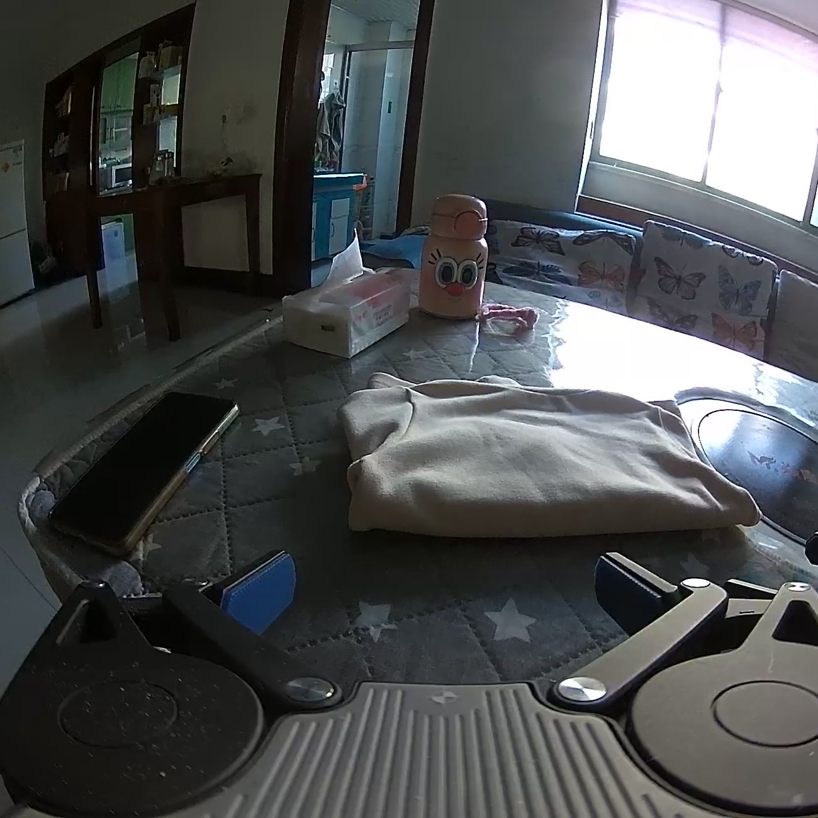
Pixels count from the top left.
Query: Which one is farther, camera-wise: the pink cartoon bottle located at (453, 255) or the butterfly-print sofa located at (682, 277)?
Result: The butterfly-print sofa
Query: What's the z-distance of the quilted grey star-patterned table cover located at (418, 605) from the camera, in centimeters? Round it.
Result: 23cm
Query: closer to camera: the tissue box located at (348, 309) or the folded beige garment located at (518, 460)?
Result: The folded beige garment
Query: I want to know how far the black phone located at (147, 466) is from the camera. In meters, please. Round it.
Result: 0.27m
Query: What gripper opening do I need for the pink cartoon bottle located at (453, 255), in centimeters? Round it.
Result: 8cm
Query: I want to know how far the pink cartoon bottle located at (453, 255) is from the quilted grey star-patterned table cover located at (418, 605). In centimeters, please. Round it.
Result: 42cm
